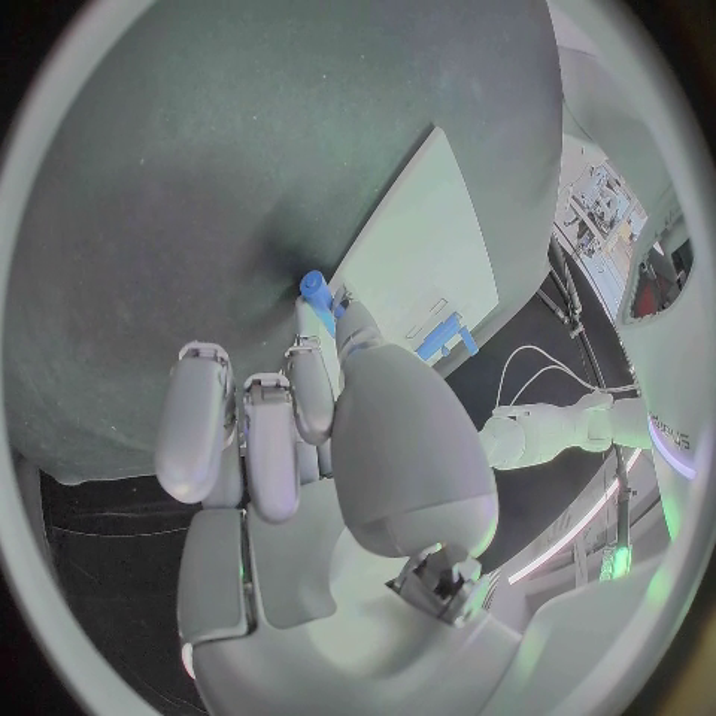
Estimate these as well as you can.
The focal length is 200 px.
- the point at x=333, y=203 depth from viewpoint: 3.9 inches
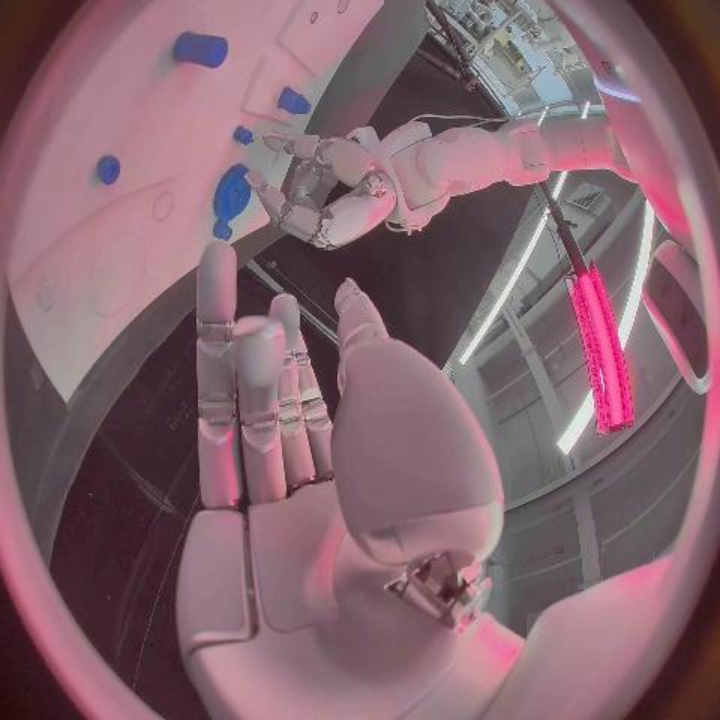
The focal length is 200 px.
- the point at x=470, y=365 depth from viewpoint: 105.0 inches
